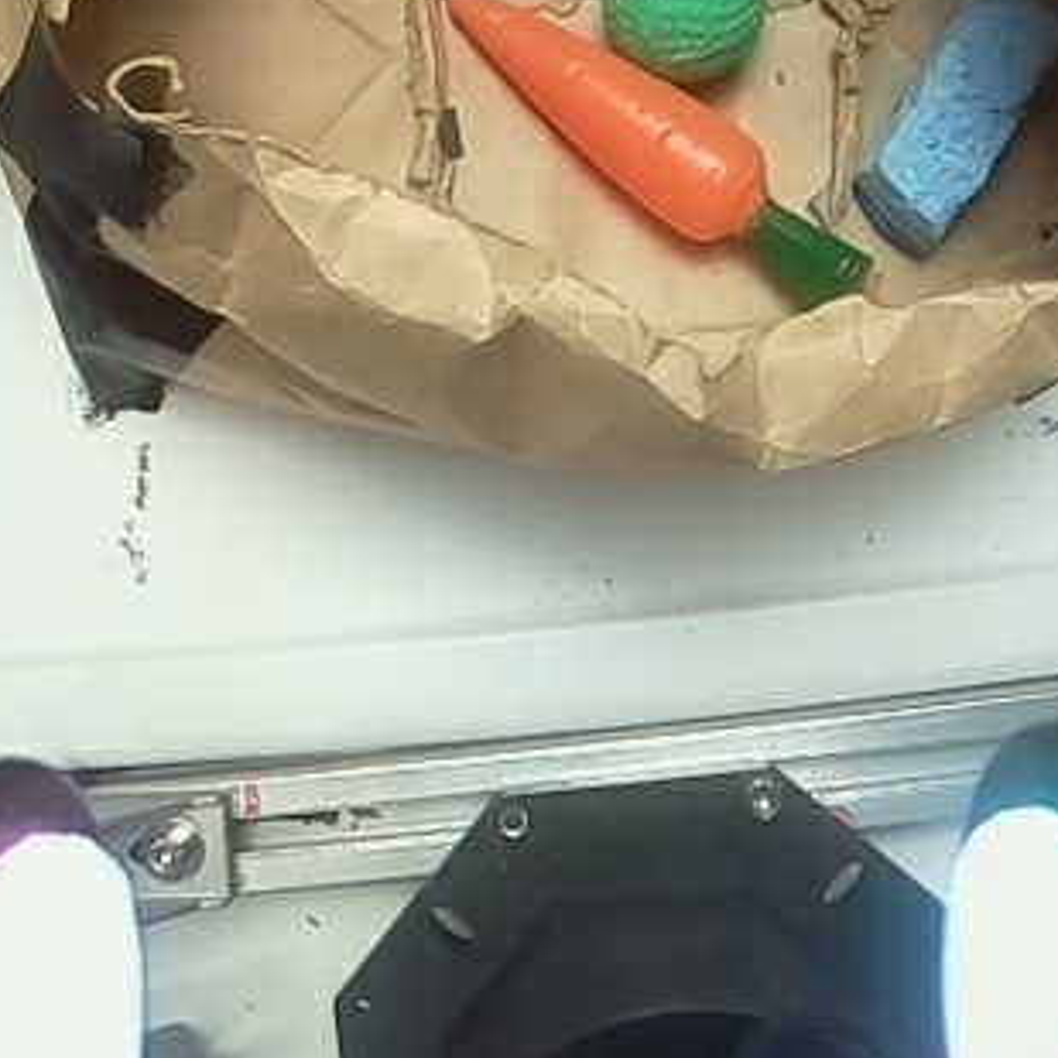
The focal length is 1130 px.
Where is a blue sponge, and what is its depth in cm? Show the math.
Pixel: (953, 124)
Edge pixels: (914, 88), (1009, 143)
Span in pixels = √((1009 − 914)² + (143 − 88)²) = 110 px
Actual span ≈ 2.7 cm
Distance from the camera = focal length × actual span ÷ span in pixels = 1130 × 2.7 ÷ 110 = 27.7 cm
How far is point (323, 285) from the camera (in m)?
0.189
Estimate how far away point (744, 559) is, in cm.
28.9
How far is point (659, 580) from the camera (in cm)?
28.9
